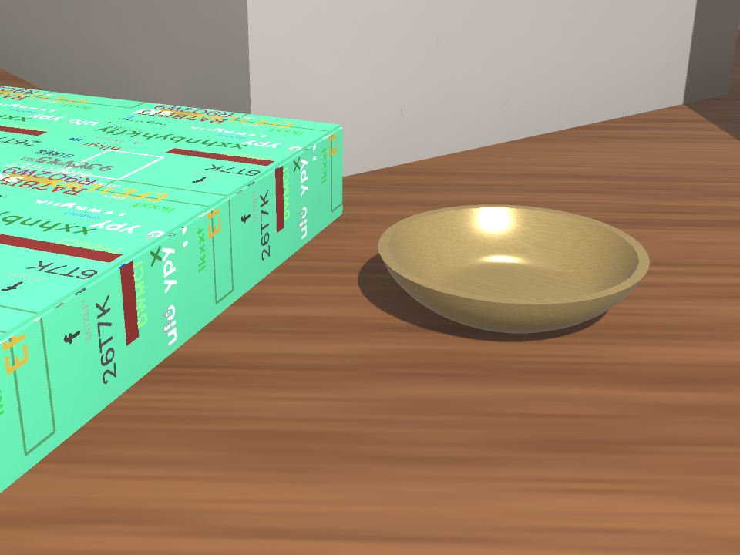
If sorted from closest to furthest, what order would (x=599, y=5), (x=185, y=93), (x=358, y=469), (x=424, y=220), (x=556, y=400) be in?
(x=358, y=469) < (x=556, y=400) < (x=424, y=220) < (x=185, y=93) < (x=599, y=5)

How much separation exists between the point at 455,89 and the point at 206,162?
0.155 meters

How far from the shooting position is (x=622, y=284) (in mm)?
282

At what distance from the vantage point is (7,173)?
0.316 meters

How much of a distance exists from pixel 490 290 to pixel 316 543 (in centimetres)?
12.5

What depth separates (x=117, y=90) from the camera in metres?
0.482

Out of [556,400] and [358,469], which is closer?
[358,469]

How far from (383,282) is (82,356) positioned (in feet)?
0.367

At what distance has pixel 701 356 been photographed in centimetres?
28.5

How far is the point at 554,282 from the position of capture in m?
0.320

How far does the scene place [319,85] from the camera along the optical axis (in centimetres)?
40.5

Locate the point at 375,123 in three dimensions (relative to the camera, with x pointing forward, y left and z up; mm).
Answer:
(428, -2, 63)

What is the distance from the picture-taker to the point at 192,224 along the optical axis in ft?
0.925

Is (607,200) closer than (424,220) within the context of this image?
No

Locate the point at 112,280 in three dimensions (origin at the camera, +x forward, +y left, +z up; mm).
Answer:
(250, 61, -1)

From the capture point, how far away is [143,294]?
0.866 ft

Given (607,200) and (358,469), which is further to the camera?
(607,200)

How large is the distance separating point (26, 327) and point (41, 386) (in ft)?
0.051

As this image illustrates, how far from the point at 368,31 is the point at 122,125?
0.105 meters

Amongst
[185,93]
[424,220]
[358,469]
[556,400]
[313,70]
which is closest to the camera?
[358,469]

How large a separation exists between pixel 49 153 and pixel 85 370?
0.375 ft

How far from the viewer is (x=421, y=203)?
397 mm

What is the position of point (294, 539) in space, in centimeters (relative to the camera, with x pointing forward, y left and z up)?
(20.9, 1.5, -5.2)
